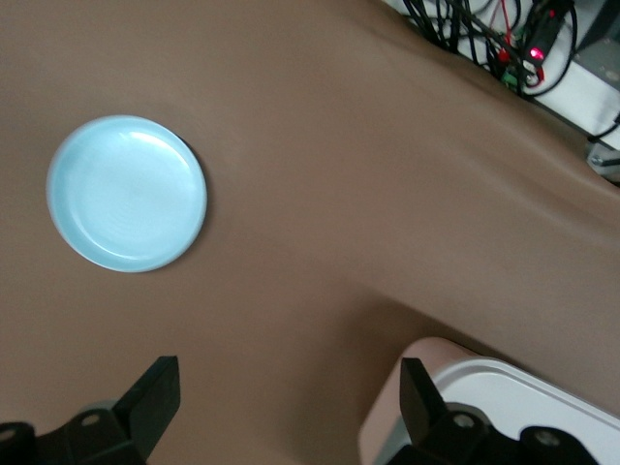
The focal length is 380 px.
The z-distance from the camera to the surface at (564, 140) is 48.3 cm.
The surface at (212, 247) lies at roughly 47.6 cm from the camera.
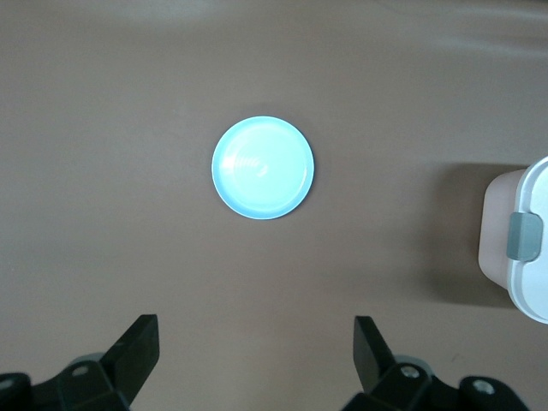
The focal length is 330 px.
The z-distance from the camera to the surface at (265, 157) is 61.1 cm.
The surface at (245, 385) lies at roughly 64.5 cm from the camera.
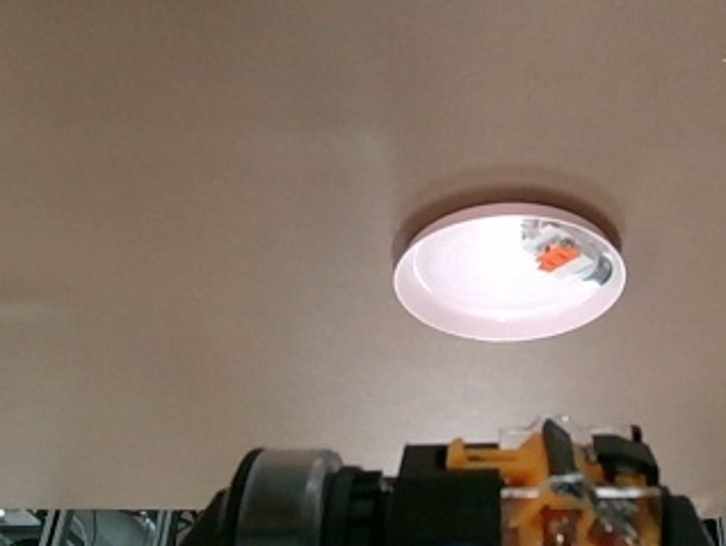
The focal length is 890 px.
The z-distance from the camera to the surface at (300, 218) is 67.5 cm.
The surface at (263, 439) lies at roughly 104.5 cm from the camera.
